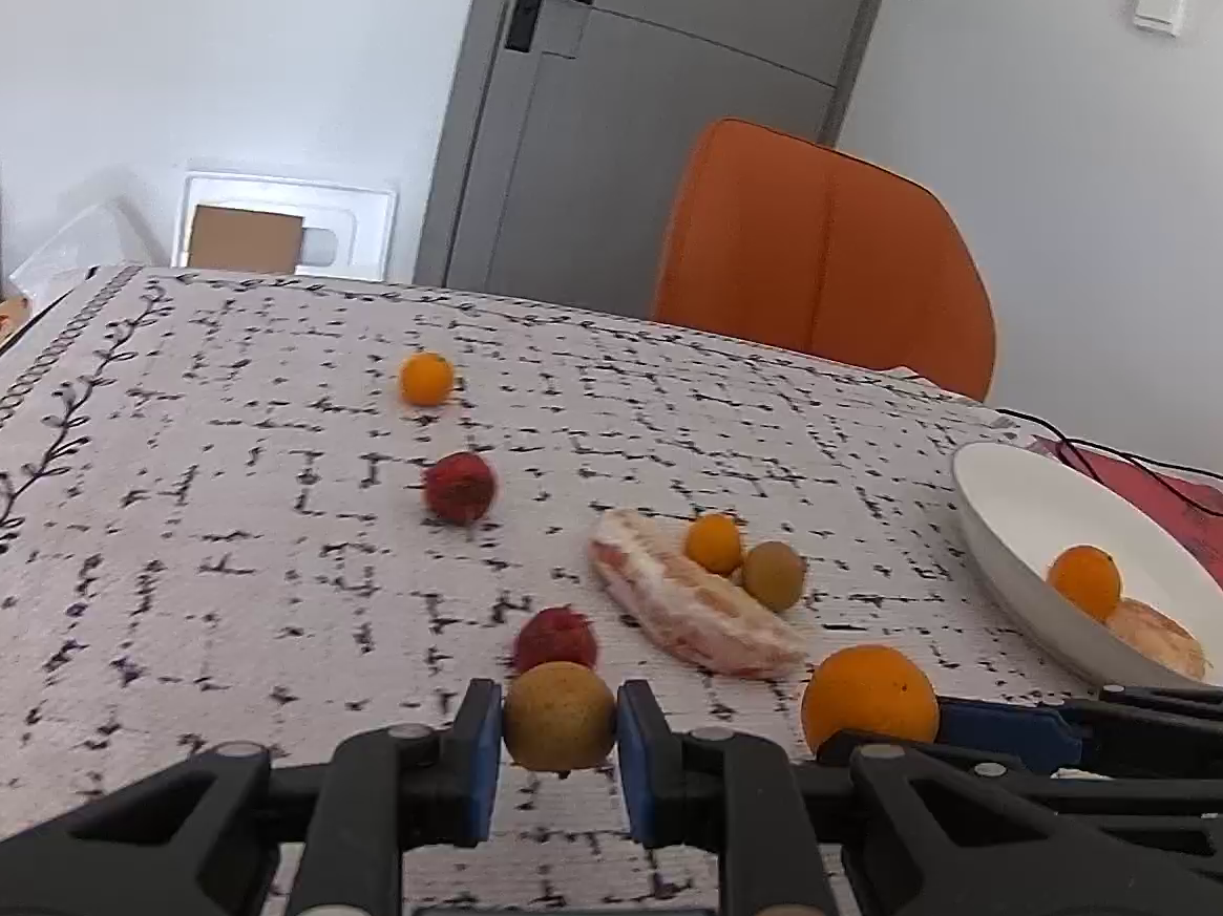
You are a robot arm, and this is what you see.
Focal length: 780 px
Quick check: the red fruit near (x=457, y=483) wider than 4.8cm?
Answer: nope
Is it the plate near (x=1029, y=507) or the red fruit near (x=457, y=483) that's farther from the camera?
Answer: the plate
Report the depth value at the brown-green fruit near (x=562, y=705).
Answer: 0.140m
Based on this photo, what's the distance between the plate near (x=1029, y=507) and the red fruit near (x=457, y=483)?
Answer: 0.333m
